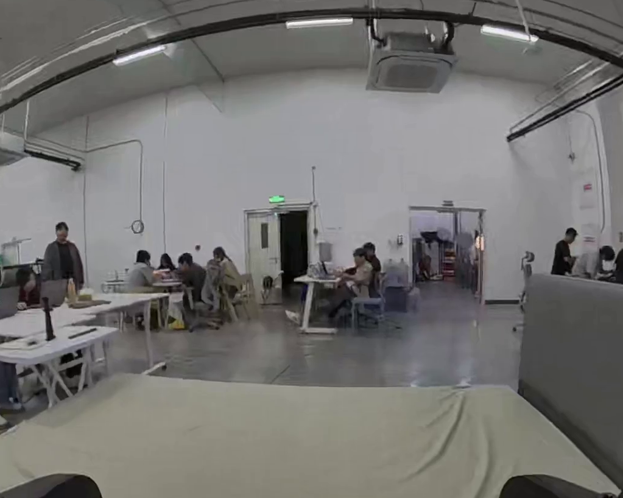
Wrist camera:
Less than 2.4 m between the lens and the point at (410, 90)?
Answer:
no
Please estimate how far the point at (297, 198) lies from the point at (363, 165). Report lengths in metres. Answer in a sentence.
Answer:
They're about 1.56 m apart.
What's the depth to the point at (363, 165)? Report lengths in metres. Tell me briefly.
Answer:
Estimated at 7.25 m.
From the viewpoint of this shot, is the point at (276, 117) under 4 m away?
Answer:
no
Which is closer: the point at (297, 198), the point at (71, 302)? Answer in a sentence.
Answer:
It looks like the point at (71, 302) is nearer.
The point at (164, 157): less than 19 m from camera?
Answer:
yes
